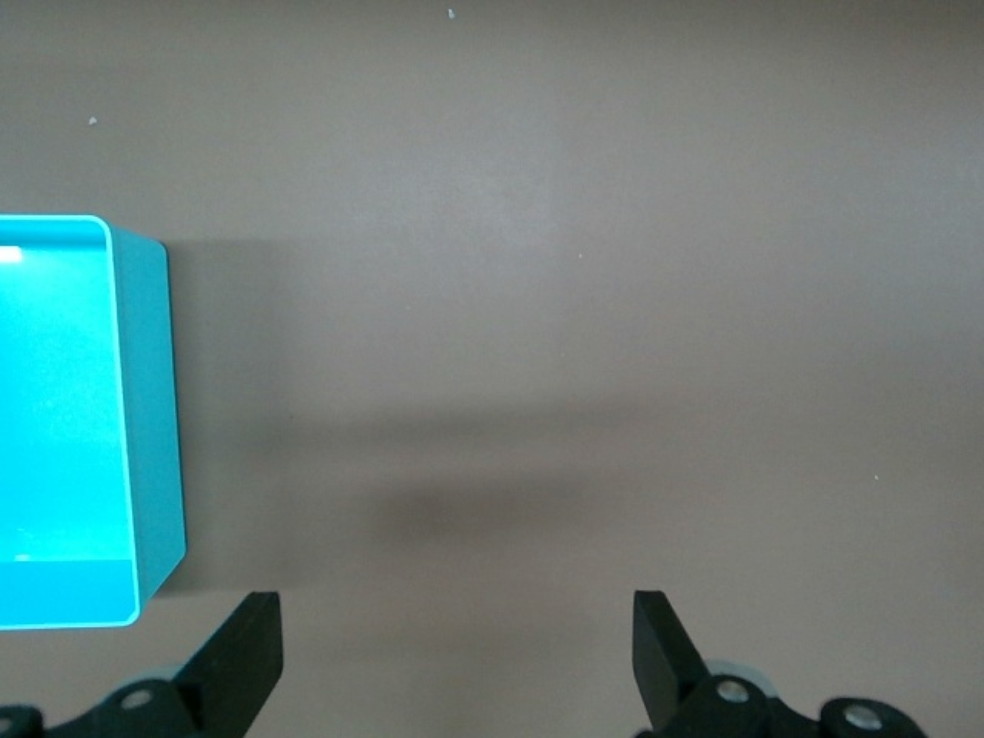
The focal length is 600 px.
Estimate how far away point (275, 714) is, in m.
0.593
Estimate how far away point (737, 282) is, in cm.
54.8
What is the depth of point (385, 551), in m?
0.571
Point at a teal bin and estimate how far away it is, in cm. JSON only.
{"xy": [89, 465], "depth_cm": 54.1}
